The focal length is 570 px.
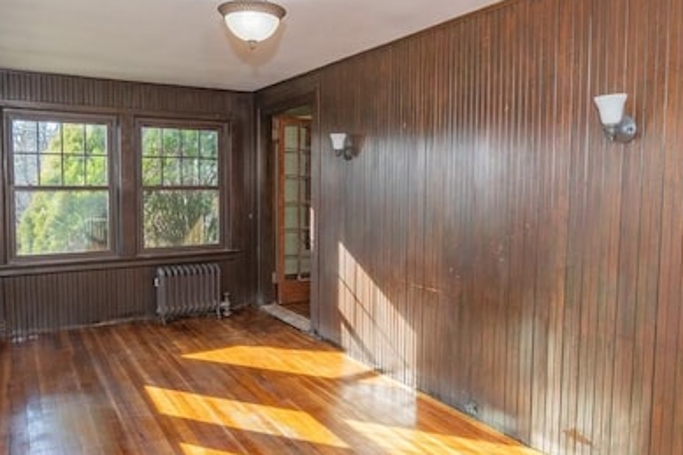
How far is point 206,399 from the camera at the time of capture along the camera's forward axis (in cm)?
398

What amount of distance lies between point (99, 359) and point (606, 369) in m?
3.96

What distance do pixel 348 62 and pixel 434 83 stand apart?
1.19m

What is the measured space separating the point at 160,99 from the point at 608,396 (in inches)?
206

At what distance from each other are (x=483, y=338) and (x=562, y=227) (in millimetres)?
966

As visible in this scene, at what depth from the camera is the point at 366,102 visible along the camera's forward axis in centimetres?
480

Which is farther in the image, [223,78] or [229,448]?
[223,78]

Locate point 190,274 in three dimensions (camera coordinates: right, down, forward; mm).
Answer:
(-1694, 526, 6380)

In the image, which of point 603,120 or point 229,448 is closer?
point 603,120

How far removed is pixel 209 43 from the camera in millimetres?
4463

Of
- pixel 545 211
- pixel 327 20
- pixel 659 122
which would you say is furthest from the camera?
pixel 327 20

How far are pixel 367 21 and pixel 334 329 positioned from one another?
2.83 meters

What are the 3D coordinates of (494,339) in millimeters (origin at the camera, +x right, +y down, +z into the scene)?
(967, 711, 3650)

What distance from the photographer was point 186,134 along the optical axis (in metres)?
6.53

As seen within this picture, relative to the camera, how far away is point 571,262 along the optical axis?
3.12m

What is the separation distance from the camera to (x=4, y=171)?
5.53 meters

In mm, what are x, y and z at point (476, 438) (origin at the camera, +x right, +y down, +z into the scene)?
(820, 1280, 3511)

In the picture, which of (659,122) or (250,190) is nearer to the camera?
(659,122)

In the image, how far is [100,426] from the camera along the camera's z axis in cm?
356

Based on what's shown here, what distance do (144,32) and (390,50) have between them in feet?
6.10

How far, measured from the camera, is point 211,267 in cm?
653

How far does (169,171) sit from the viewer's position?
6419 millimetres

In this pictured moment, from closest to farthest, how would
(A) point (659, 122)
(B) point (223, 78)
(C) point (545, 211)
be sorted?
(A) point (659, 122), (C) point (545, 211), (B) point (223, 78)
